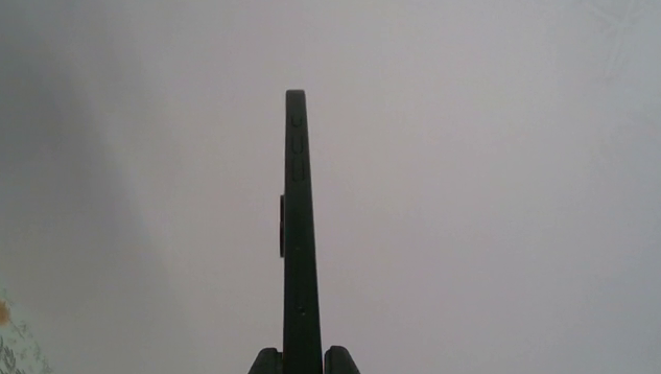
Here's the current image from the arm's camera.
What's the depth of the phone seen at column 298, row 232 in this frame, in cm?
11.4 centimeters.
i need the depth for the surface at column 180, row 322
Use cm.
50.6 centimeters.
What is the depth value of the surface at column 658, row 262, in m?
0.548 meters.
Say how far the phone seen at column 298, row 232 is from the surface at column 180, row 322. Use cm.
45.2 centimeters.
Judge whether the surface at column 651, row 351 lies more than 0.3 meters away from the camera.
Yes.
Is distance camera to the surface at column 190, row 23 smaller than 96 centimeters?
Yes.
